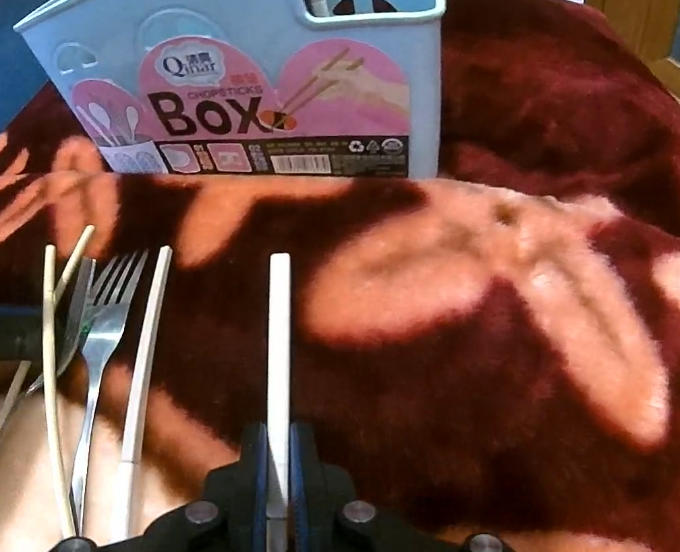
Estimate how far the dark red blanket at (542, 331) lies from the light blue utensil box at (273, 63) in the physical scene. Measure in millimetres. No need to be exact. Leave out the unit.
133
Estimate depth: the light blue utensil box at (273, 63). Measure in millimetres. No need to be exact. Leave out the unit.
139
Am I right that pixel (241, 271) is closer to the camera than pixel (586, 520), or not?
nope
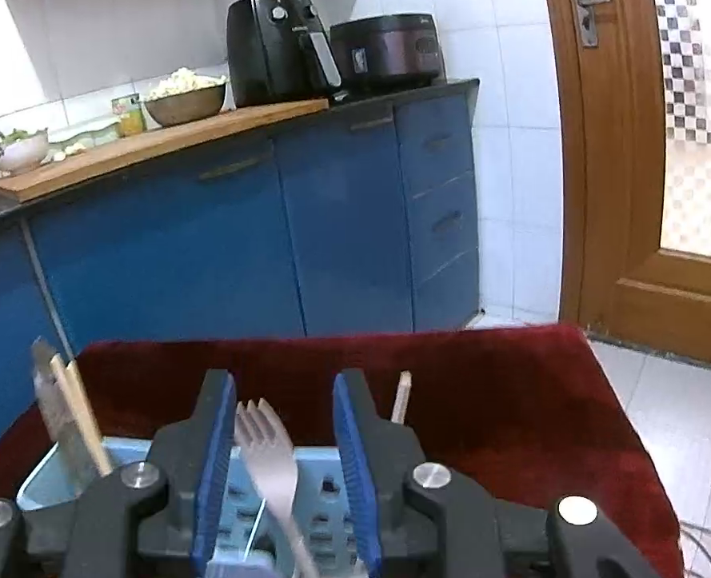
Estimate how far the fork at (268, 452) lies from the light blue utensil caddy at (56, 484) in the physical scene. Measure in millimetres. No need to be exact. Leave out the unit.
130
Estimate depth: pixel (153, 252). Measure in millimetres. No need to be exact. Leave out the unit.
727
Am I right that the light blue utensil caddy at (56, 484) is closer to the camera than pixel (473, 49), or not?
yep
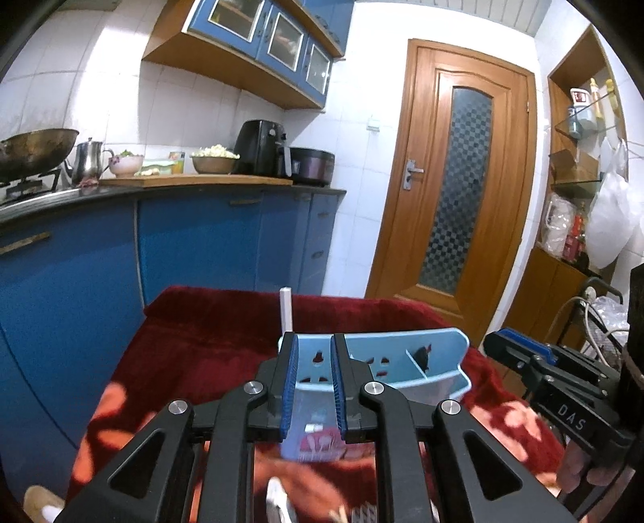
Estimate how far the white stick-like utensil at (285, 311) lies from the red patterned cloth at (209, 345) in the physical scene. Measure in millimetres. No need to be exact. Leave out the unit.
186
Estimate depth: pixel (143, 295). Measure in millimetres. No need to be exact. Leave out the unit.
493
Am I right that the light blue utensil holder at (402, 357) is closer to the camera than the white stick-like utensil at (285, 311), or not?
nope
